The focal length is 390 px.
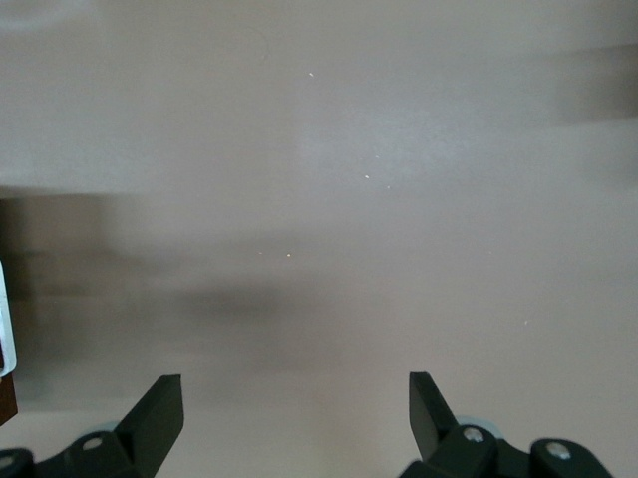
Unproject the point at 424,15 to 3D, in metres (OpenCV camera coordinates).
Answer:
(0.147, -0.323, 0.547)

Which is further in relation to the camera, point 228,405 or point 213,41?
point 228,405

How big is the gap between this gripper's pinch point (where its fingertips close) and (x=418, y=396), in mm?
54

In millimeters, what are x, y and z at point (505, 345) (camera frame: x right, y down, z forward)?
(294, 167, 612)

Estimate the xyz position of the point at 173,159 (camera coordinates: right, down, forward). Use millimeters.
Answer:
(-230, -126, 600)

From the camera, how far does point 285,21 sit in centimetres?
56.0

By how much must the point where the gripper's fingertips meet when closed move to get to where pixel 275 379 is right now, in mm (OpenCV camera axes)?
(-66, 174, 481)

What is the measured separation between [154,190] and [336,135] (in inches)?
11.80

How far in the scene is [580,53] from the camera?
1.776 ft

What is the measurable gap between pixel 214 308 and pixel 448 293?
376 mm

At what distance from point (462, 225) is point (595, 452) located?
1.455 feet

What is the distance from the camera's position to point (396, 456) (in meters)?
0.65

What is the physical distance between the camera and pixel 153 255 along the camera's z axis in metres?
0.62

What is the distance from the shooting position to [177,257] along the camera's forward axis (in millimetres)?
623

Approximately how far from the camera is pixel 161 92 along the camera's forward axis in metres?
0.58

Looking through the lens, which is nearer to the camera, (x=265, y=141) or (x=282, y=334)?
(x=265, y=141)

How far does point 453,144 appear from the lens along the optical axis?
0.57 metres

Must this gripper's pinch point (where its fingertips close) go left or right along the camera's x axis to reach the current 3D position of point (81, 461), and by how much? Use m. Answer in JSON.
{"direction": "left", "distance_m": 0.050}

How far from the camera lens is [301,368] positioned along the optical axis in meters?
0.64

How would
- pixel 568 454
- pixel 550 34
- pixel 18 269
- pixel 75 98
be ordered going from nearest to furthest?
pixel 568 454
pixel 550 34
pixel 75 98
pixel 18 269

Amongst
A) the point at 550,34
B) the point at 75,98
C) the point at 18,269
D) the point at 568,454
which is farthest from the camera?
the point at 18,269

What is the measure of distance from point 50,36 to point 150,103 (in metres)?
0.18

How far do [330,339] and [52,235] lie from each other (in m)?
0.49

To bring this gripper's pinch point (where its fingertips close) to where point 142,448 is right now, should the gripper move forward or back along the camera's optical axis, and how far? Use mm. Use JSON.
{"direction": "back", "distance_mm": 43}

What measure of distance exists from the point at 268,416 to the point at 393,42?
2.062 feet

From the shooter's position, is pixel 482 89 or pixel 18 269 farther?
pixel 18 269

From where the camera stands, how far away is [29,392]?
26.64 inches
